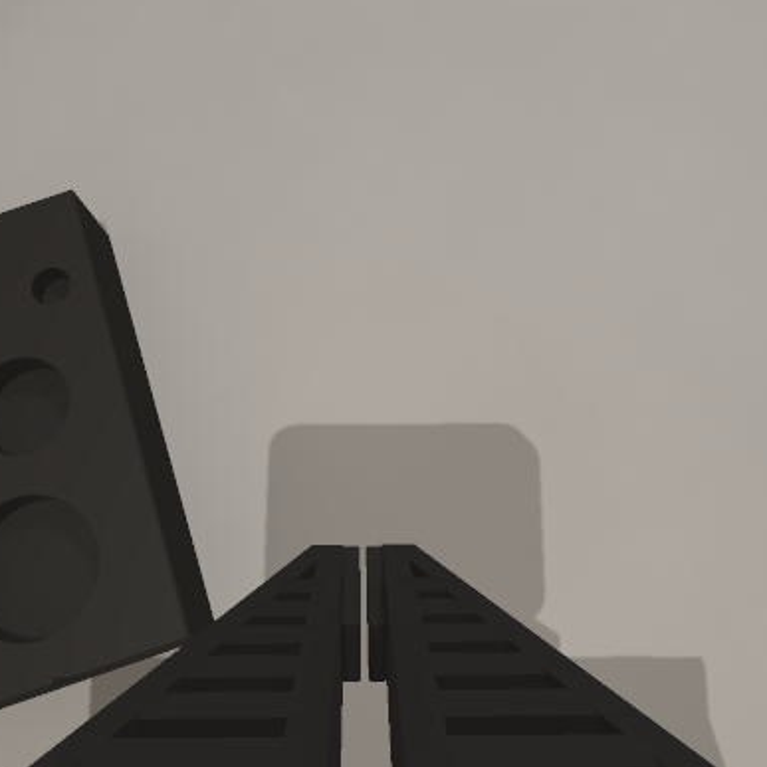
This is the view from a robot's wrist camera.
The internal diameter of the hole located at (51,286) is 9 mm.
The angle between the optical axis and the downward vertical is 17°.
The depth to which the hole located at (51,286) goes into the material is 5 mm.
